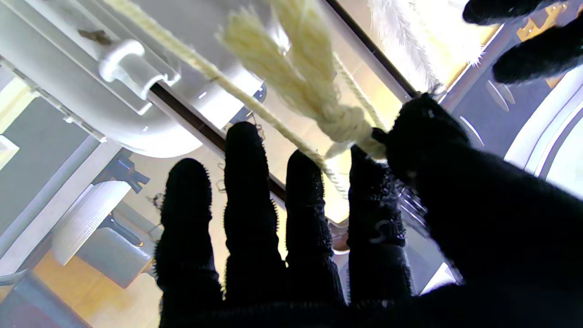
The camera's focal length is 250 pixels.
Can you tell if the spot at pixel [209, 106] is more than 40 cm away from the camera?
no
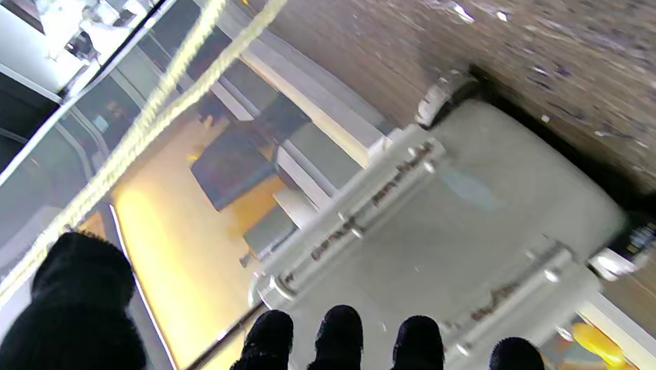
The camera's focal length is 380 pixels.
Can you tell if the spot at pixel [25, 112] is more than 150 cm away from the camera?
yes
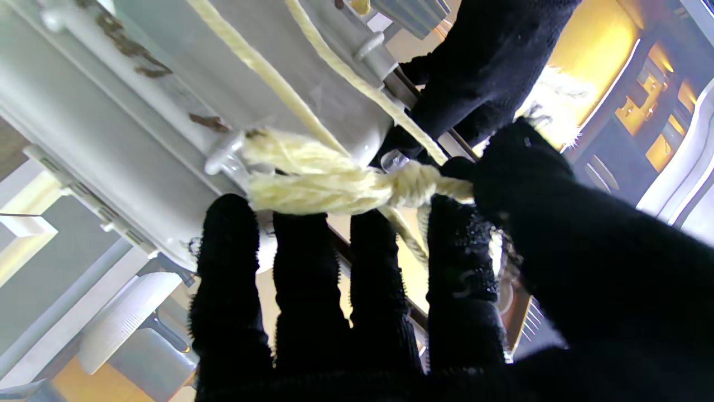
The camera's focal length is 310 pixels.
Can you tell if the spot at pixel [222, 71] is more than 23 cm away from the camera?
no
